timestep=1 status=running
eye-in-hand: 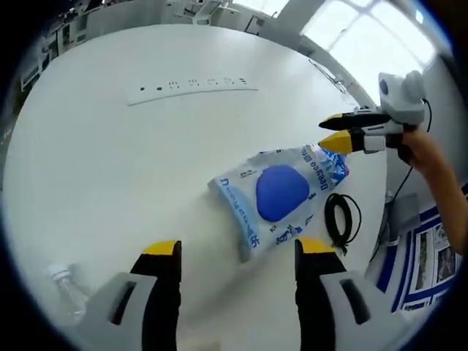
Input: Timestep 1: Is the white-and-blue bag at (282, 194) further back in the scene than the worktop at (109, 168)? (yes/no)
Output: yes
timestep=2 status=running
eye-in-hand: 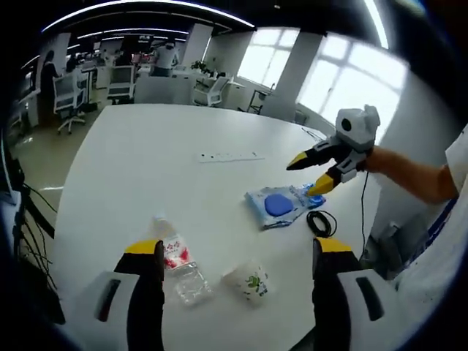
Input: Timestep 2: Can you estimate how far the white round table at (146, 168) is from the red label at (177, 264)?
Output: 30.4cm
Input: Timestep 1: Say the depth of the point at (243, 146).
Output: 24.2cm, roughly.
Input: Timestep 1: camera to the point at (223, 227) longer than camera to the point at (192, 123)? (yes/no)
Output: no
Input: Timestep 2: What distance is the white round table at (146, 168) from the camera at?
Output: Around 38.7cm.
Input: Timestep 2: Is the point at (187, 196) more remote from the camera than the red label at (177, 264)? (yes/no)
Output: yes
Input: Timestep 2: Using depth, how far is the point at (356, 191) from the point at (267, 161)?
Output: I get 68.7cm.
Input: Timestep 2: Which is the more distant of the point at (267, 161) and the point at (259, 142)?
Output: That's the point at (259, 142).
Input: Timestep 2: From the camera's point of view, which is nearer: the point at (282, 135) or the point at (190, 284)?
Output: Looks like the point at (190, 284).
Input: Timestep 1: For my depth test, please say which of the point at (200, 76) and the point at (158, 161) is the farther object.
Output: The point at (200, 76), it's more distant.
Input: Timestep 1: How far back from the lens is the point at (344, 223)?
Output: Looks like 26.9cm.
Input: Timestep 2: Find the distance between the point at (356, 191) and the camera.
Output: I'd estimate 78.6cm.
